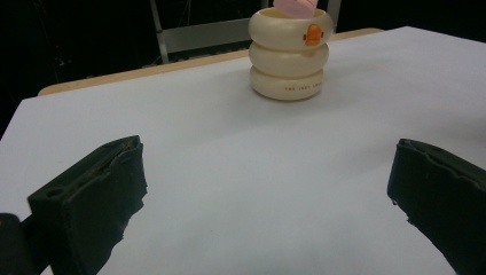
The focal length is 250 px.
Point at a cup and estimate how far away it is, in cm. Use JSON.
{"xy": [289, 49], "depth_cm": 28.3}
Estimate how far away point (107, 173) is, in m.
0.068
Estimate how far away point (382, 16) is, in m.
1.018
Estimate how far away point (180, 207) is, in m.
0.195
